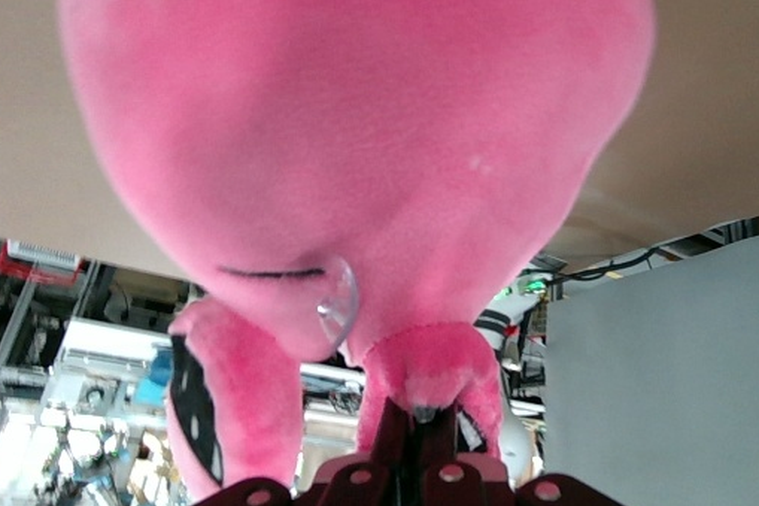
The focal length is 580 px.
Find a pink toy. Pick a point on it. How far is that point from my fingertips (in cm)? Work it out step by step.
Where the fingertips would meet: pixel (420, 426), depth: about 16.4 cm
Pink toy: pixel (351, 79), depth: about 14.9 cm
Forward = object depth - fingertip depth = 14.9 - 16.4 = -1.5 cm
Right of the fingertips: about -1.7 cm
Down from the fingertips: about -9.5 cm
Straight-line distance = sqrt(forward^2 + right^2 + down^2) = sqrt((-1.5)^2 + (-1.7)^2 + (-9.5)^2) = 9.8 cm
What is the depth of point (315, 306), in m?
0.166
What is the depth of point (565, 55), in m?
0.153
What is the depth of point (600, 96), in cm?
15.7
